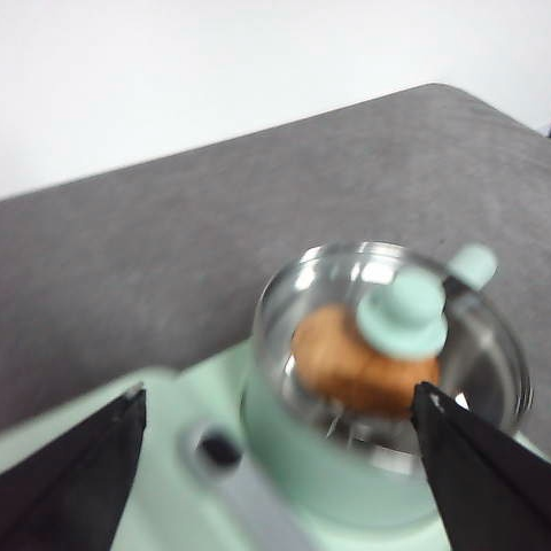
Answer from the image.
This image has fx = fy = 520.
* **left or right from the fingertips to the potatoes near column 347, row 362:** right
* **L/R offset from the jaws to the lid near column 398, row 311:** right: 0.06 meters
* **forward reach from the jaw tips to the potatoes near column 347, row 362:** 0.15 meters
* **gripper advance needed to reach the lid near column 398, row 311:** 0.14 meters
